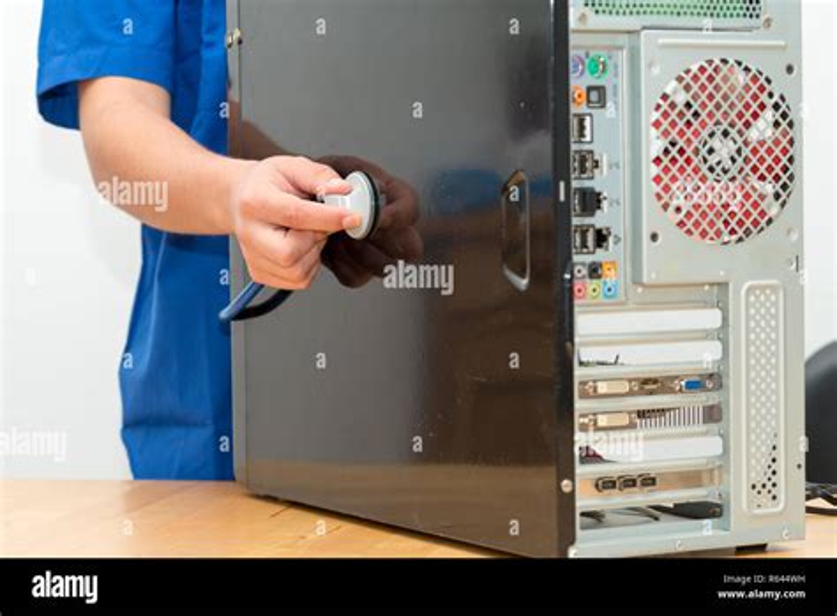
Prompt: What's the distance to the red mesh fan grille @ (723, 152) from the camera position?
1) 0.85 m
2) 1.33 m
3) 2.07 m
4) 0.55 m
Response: 2)

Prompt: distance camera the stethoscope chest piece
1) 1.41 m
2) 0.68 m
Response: 1)

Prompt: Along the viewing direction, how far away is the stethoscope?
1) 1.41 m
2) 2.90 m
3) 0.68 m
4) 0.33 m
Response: 1)

